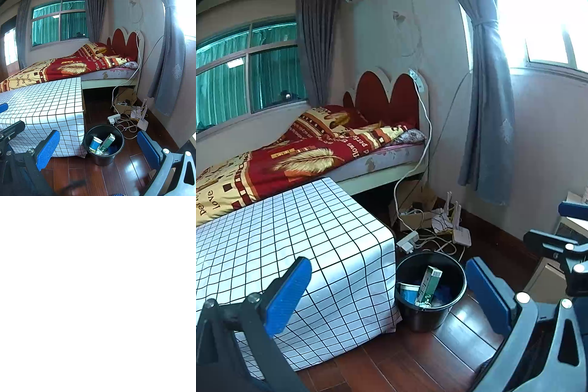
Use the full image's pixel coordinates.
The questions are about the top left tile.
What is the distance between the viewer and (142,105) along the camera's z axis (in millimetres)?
1052

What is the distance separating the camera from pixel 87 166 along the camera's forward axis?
54.7 cm

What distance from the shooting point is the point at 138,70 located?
3.376 ft

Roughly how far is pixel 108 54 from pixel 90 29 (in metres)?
1.005

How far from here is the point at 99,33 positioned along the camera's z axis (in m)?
1.913

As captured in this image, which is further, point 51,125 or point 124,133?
point 124,133

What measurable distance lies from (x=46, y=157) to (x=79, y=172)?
64.3 centimetres

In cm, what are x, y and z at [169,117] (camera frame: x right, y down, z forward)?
(68.7, 17.5, 68.2)

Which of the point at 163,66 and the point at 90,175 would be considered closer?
the point at 90,175

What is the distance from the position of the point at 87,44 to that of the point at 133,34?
1.094m

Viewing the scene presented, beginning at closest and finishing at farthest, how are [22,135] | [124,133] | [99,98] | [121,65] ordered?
1. [22,135]
2. [124,133]
3. [121,65]
4. [99,98]

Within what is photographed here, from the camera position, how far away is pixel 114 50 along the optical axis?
160.9 cm

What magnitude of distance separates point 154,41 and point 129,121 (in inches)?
36.83

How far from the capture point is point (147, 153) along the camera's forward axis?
7.6cm

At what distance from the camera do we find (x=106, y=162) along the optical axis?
1.696 ft

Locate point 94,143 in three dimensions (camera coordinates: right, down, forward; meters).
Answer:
(-0.025, 0.306, 0.571)

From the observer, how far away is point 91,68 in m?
0.907
